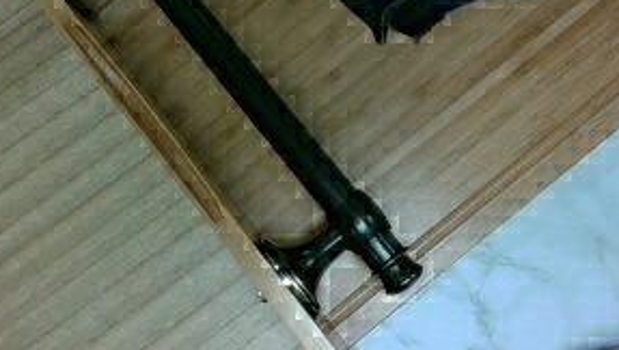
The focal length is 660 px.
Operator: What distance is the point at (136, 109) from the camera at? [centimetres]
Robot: 35.8 cm
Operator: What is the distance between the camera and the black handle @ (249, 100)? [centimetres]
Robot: 37.3 cm
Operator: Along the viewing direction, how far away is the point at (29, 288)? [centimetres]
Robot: 42.1 cm
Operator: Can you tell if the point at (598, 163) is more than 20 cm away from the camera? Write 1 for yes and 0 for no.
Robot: 1
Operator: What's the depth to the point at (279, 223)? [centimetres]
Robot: 42.7 cm
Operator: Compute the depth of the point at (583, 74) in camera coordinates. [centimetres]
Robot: 42.8 cm
